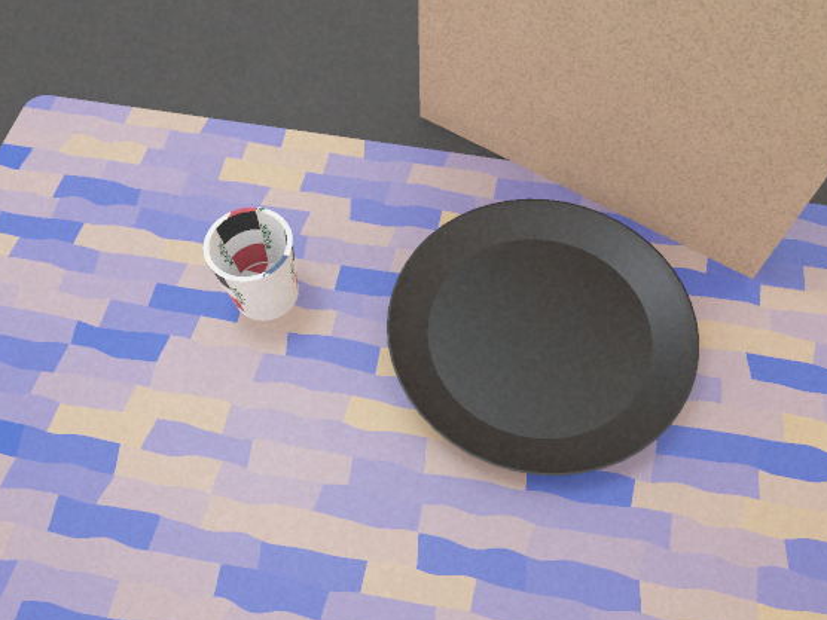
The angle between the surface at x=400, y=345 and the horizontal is 27°.
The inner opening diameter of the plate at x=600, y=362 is 17 centimetres.
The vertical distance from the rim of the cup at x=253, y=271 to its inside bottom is 5 centimetres.
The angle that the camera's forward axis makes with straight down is 29°.
